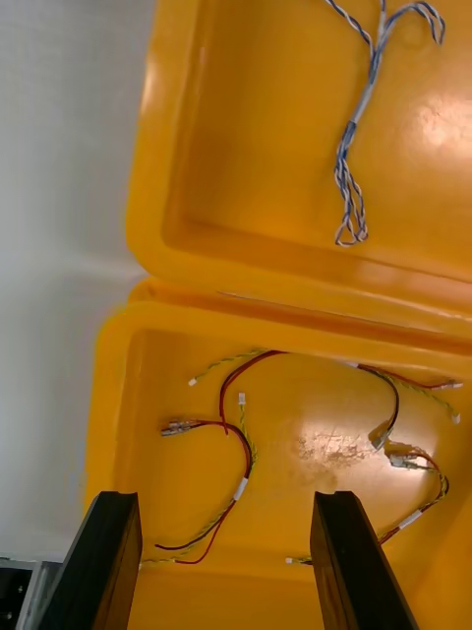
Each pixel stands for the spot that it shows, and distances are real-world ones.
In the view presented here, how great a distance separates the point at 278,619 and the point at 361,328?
29.9cm

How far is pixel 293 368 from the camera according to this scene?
280 millimetres

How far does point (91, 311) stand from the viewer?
0.841 feet

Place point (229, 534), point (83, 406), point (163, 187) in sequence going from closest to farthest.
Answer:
point (163, 187)
point (83, 406)
point (229, 534)

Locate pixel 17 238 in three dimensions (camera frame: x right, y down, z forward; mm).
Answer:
(-127, -46, 232)

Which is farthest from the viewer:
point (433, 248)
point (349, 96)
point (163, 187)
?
point (433, 248)

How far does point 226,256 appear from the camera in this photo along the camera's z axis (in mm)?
190

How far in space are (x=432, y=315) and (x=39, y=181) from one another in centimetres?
22.8

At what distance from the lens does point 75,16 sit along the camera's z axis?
0.196 metres

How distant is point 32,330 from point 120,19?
0.616 feet

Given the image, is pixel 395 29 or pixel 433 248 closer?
pixel 395 29

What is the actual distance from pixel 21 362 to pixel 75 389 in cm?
4.0

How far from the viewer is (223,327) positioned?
19.3cm

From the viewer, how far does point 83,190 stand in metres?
0.227

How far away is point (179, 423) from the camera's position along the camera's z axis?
11.32 inches

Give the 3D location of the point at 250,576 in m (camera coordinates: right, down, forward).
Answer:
(0.021, 0.247, 0.363)

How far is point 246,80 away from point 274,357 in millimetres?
173

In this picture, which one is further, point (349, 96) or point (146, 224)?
point (349, 96)

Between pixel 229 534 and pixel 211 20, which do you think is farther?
pixel 229 534

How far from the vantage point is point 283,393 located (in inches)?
11.30

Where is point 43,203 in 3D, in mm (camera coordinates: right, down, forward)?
(-108, -65, 226)

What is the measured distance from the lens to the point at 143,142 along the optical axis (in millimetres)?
159

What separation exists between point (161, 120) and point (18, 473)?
290mm
